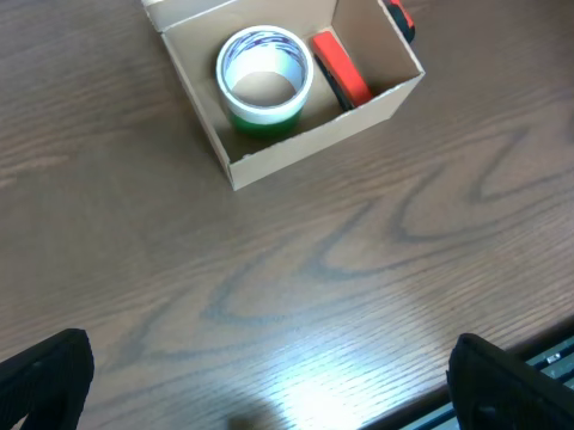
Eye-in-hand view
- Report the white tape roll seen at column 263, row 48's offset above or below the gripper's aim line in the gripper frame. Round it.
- 0.05 metres up
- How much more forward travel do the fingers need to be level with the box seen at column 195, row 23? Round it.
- ~0.32 metres
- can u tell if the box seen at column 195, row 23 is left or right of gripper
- Left
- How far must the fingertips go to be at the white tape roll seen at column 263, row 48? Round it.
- ~0.36 metres
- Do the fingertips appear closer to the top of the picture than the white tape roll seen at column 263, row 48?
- No
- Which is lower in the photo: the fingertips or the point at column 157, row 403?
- The point at column 157, row 403
